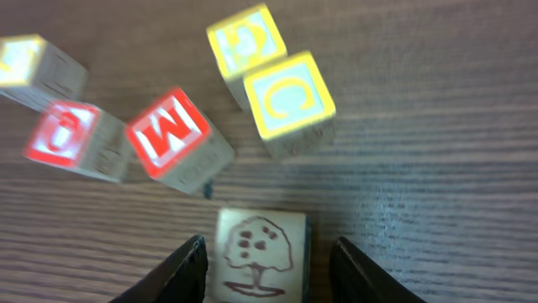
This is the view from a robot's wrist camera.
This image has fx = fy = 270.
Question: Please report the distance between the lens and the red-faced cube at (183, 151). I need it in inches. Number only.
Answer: 4.1

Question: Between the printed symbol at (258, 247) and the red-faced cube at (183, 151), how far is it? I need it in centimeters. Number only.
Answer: 4.6

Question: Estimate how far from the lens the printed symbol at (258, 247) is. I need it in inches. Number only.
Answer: 3.5

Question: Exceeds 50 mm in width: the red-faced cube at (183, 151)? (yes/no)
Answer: no

